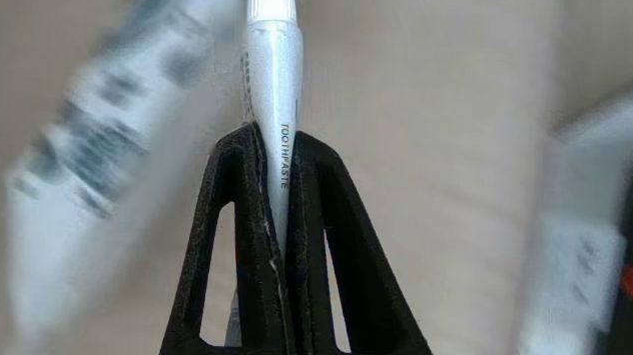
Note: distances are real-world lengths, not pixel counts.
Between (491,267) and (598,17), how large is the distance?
82.0 centimetres

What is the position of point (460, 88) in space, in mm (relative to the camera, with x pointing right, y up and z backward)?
(56, 37, -278)

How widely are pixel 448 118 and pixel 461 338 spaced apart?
0.287 feet

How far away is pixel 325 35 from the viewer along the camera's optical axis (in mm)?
289

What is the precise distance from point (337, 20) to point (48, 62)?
141mm

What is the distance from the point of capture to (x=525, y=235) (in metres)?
0.272

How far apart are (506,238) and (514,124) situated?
4.5 cm

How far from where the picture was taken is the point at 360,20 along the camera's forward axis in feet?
0.942

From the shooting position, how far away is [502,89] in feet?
0.902

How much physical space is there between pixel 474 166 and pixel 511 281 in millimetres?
47

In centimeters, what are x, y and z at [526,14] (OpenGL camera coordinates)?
(8.2, 6.5, -27.7)

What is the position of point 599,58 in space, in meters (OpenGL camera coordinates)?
(0.382, 0.165, -0.970)

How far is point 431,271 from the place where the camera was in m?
0.271

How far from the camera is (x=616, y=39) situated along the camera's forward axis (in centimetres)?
96.3

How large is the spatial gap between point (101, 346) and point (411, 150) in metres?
0.159

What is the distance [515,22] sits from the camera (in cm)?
27.7

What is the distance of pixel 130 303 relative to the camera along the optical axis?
28.2 cm

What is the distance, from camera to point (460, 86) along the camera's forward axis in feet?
0.913
